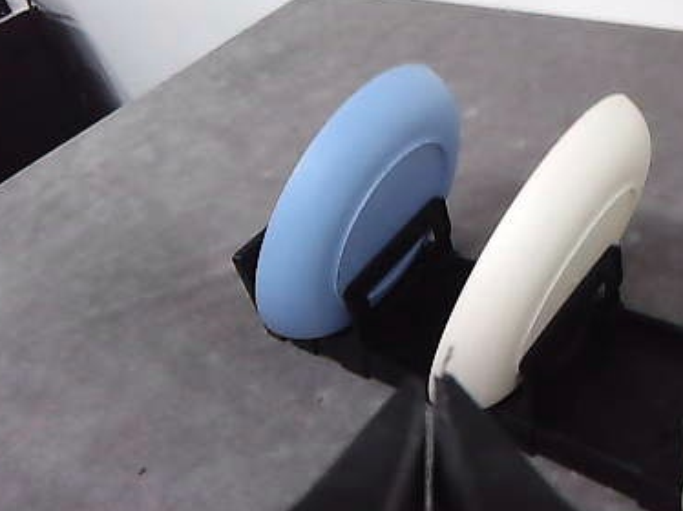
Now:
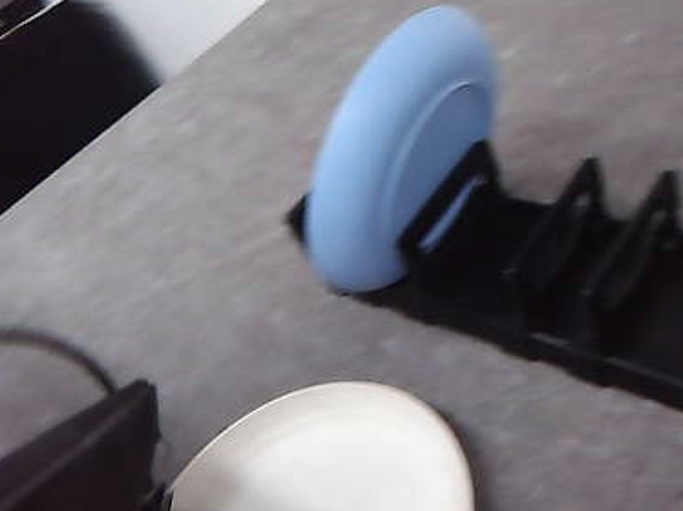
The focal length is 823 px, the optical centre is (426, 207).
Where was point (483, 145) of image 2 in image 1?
[438, 202]
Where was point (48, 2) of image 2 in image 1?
[11, 9]
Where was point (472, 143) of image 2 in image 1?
[428, 199]
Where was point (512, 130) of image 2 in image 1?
[467, 189]
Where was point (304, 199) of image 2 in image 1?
[255, 240]
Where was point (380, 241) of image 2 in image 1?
[327, 290]
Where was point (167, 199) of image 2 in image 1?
[112, 224]
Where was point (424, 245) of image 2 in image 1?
[370, 297]
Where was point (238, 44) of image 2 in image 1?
[202, 74]
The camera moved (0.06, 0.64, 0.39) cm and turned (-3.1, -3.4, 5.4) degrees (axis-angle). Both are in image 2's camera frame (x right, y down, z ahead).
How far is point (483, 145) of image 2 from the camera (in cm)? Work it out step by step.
Match in image 1: (438, 202)
Lens distortion: small
Without the rotation = (438, 202) rotated by (3.1, 3.4, -5.4) degrees = (484, 154)
Disparity in y = 154 − 145 = 9 px, too small to triangulate
Depth ≈ 56.8 cm
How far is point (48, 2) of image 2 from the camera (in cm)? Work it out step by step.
Match in image 1: (11, 9)
Lens distortion: small
Without the rotation = (11, 9) rotated by (3.1, 3.4, -5.4) degrees = (47, 5)
Disparity in y = 5 − 2 = 3 px, too small to triangulate
Depth ≈ 169.0 cm
